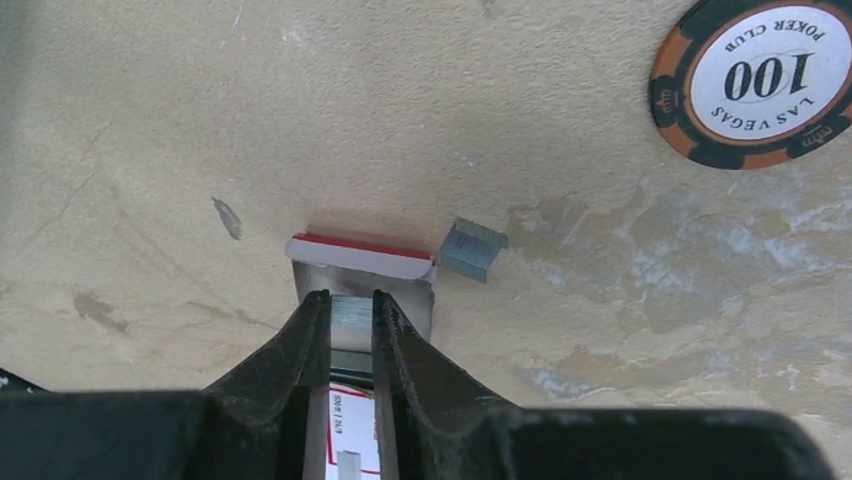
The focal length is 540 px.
<question>Can you estimate how wide the small metal scrap at <471, 246> actually is?</question>
<answer>roughly 14 mm</answer>
<question>depth of the poker chip at <757, 95></question>
<answer>roughly 104 mm</answer>
